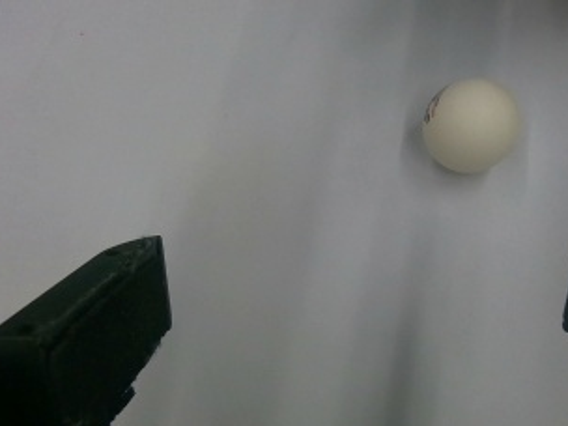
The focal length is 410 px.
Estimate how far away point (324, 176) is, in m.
0.203
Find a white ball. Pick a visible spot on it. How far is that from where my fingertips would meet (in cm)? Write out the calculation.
Where the fingertips would meet: pixel (365, 251), depth ≈ 11.4 cm
White ball: pixel (471, 126), depth ≈ 16.0 cm
Forward = object depth - fingertip depth = 16.0 - 11.4 = 4.6 cm
Right of the fingertips ≈ 4.6 cm
Down from the fingertips ≈ -4.6 cm
Straight-line distance = sqrt(forward^2 + right^2 + down^2) = sqrt(4.6^2 + 4.6^2 + (-4.6)^2) = 8.0 cm
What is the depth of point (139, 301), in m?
0.071
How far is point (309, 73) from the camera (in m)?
0.226
